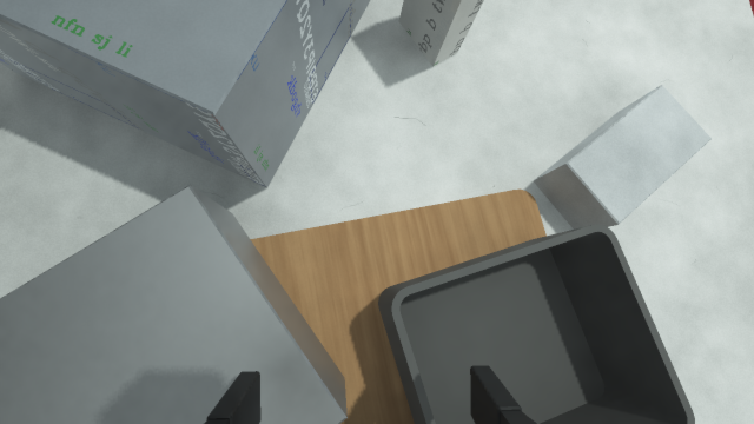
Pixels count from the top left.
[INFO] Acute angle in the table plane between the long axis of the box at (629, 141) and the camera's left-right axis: 38°
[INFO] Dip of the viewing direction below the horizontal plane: 77°
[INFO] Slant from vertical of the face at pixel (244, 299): 90°
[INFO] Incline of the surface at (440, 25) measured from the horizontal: 90°
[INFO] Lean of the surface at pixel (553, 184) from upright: 0°
